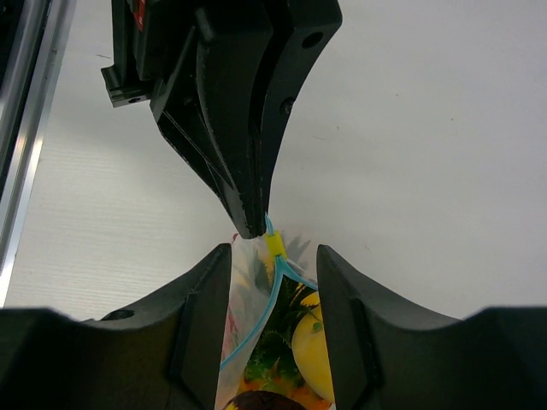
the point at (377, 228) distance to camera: 43 centimeters
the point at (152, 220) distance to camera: 38 centimeters
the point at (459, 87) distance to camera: 49 centimeters
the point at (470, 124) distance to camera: 49 centimeters
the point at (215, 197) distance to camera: 40 centimeters
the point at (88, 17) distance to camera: 40 centimeters
